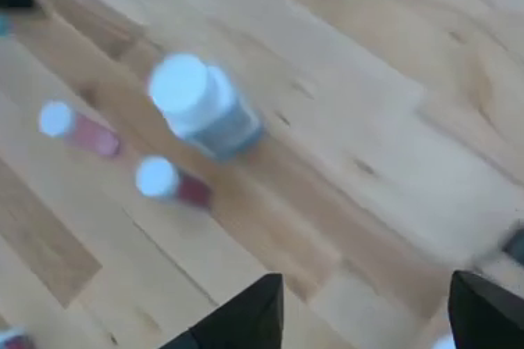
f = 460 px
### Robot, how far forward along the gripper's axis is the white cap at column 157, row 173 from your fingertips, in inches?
7 inches

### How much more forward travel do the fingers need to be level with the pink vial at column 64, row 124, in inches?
9 inches

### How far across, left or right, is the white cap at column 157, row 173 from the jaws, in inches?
left: 5 inches

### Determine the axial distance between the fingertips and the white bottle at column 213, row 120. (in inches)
8 inches

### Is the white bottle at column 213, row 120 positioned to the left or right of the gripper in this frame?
left

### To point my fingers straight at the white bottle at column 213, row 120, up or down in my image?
up

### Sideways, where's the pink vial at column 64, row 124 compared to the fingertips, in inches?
left: 8 inches

